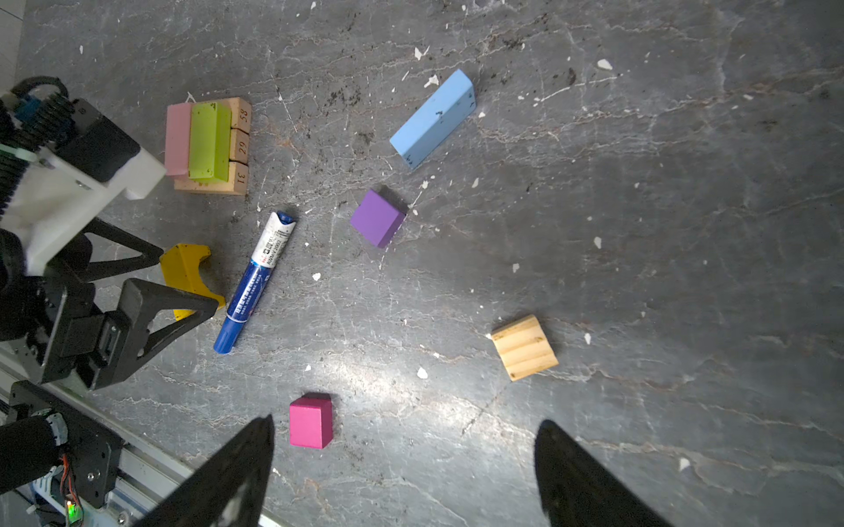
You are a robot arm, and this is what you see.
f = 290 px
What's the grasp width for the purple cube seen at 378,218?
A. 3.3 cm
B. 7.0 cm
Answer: A.
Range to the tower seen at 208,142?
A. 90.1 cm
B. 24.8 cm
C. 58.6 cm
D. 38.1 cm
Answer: B.
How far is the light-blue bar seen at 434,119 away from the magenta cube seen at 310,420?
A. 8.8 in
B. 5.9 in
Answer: A.
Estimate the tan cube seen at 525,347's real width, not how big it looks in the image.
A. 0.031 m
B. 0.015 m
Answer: A.
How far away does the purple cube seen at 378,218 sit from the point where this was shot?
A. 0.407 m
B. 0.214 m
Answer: B.
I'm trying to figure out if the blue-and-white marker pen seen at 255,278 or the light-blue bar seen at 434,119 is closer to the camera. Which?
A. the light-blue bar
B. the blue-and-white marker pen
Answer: A.
